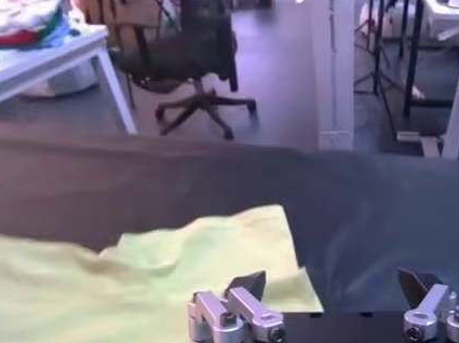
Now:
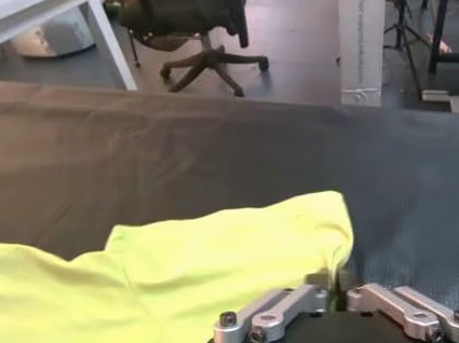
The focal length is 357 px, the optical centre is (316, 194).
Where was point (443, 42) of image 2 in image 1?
[416, 89]
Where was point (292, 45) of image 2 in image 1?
[278, 89]
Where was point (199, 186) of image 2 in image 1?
[193, 204]
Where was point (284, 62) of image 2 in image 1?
[271, 104]
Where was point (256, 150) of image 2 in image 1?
[236, 179]
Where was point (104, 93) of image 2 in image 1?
[118, 134]
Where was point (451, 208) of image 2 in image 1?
[372, 219]
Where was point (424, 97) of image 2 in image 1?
[399, 137]
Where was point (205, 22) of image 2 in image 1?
[198, 68]
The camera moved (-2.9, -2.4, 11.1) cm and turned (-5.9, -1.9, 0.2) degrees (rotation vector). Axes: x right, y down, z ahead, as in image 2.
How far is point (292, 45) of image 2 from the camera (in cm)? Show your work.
Same point in image 1: (278, 89)
Lens distortion: small
Without the rotation = (278, 89) rotated by (5.9, 1.9, -0.2) degrees = (288, 48)
Disparity in x = 288 - 292 = -4 px, too small to triangulate
Depth: about 235.2 cm
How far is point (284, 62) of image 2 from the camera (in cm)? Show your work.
Same point in image 1: (271, 104)
Lens distortion: small
Without the rotation = (271, 104) rotated by (5.9, 1.9, -0.2) degrees = (281, 64)
Disparity in x = 281 - 284 = -3 px, too small to triangulate
Depth: about 220.3 cm
